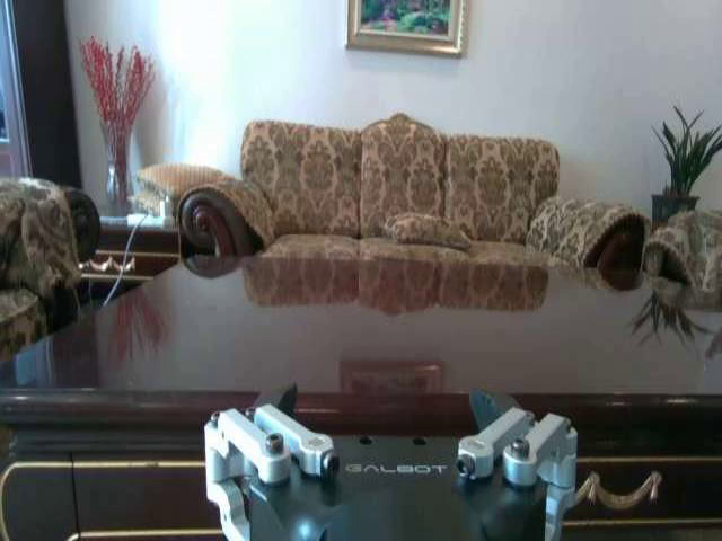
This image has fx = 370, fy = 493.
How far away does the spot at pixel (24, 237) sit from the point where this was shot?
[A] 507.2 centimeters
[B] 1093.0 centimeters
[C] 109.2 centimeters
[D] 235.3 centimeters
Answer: [C]
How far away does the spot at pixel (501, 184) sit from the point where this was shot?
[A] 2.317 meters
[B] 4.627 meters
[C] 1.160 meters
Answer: [A]
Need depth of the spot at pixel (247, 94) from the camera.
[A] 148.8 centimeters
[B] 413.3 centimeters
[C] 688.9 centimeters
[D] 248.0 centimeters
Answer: [D]
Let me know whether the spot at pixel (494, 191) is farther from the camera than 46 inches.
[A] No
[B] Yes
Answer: [B]
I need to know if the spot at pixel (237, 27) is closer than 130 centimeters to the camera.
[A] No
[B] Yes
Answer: [A]
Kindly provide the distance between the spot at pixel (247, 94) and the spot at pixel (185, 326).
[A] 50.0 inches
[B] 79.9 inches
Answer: [B]
